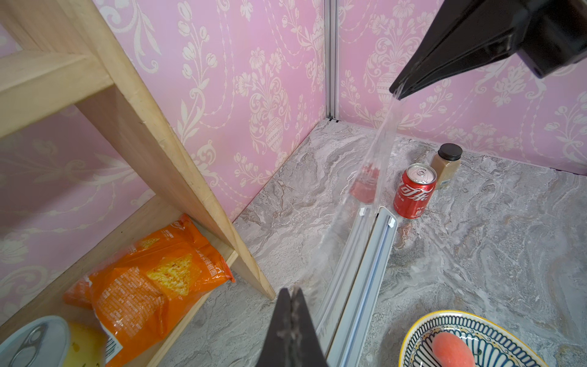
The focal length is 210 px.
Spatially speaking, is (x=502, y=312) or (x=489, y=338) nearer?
(x=489, y=338)

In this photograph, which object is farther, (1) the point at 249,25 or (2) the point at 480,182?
(2) the point at 480,182

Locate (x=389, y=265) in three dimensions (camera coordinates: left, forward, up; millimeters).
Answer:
(-203, 427, -165)

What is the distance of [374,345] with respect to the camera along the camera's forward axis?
348 millimetres

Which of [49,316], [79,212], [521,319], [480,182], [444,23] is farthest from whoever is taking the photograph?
[480,182]

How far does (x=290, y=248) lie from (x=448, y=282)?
31.6cm

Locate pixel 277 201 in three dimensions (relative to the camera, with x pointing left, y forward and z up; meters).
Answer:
(0.039, 0.585, -0.055)

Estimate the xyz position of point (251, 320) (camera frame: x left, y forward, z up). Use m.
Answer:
(0.078, 0.403, -0.257)

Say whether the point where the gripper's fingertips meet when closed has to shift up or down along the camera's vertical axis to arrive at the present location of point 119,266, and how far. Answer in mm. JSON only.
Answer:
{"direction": "down", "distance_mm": 26}

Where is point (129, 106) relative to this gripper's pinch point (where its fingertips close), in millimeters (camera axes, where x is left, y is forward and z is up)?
(104, 37, 94)

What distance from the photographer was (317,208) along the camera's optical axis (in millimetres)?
546

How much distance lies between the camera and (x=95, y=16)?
0.105 meters

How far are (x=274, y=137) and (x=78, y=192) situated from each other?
0.433 m

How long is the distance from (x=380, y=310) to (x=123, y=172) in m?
0.495

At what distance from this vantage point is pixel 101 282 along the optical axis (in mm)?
187

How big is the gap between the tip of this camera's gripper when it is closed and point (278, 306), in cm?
1.7

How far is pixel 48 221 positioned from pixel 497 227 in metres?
0.786

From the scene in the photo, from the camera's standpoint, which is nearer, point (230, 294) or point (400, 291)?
point (400, 291)

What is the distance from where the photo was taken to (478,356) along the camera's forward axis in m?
0.313

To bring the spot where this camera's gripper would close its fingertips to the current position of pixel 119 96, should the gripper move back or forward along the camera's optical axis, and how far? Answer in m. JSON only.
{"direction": "forward", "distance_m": 0.033}

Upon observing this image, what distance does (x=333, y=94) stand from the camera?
79.2 cm

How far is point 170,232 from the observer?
253 millimetres

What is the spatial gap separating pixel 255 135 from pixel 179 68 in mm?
230

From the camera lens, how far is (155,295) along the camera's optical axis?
0.651ft

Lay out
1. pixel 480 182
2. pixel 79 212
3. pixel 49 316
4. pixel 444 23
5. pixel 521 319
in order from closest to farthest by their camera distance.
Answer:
1. pixel 444 23
2. pixel 49 316
3. pixel 79 212
4. pixel 521 319
5. pixel 480 182

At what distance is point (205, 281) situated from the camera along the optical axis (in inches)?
8.32

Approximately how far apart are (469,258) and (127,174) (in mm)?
645
